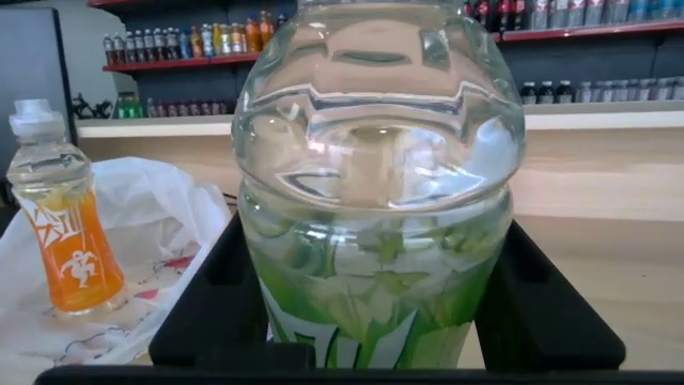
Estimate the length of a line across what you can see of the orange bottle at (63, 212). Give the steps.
Physical size ≈ 23.2 cm
Edges: (24, 101), (97, 308)
Apparent size = √((97 − 24)² + (308 − 101)²) = 219 px
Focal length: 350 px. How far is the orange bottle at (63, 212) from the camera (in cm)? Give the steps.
Depth = focal length × physical size / apparent size = 350 × 23.2 / 219 = 37.1 cm
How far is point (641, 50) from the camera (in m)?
1.863
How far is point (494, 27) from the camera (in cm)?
184.1
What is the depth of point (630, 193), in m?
0.524
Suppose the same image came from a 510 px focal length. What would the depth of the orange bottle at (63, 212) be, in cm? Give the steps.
Depth = focal length × physical size / apparent size = 510 × 23.2 / 219 = 54.0 cm
